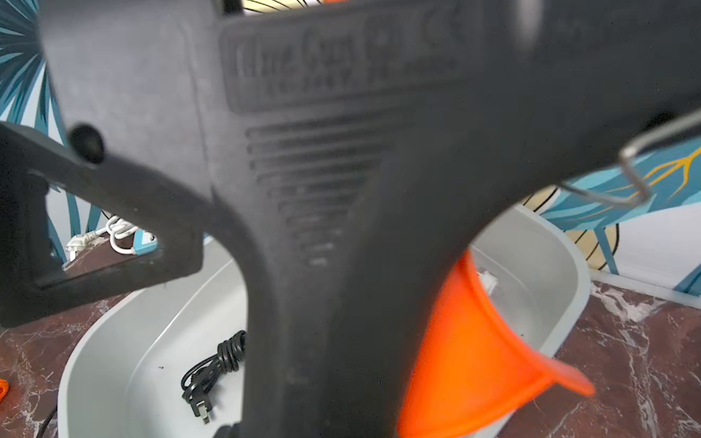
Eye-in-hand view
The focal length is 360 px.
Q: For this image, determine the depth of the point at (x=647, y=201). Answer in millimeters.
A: 403 millimeters
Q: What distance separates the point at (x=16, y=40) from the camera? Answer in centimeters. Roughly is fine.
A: 49 centimeters
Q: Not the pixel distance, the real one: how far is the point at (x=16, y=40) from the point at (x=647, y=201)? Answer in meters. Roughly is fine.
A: 0.83 meters
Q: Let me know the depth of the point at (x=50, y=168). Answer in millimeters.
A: 107 millimeters
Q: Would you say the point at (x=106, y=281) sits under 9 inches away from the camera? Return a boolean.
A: True
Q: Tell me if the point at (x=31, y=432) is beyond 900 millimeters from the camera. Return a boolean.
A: False
